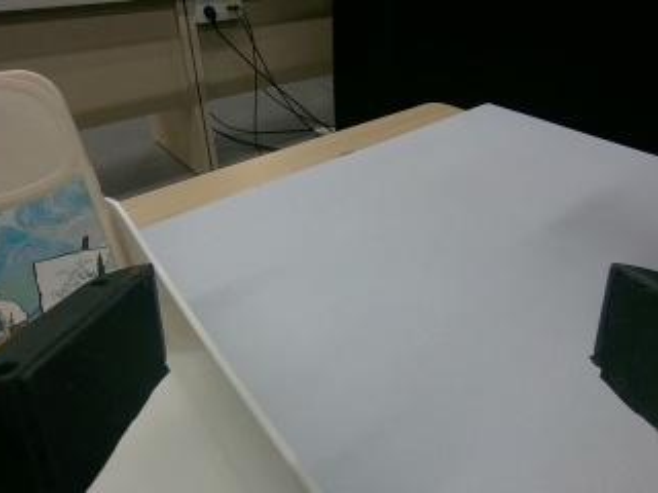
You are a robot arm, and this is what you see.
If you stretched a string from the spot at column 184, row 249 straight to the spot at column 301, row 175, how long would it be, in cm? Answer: approximately 15.8 centimetres
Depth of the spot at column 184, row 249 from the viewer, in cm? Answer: approximately 37.3 centimetres
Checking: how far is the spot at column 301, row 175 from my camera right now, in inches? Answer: approximately 18.8 inches
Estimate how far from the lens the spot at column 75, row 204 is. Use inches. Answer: approximately 9.2 inches
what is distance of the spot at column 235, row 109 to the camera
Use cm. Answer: approximately 227.0 centimetres
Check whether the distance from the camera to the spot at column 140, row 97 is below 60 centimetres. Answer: no
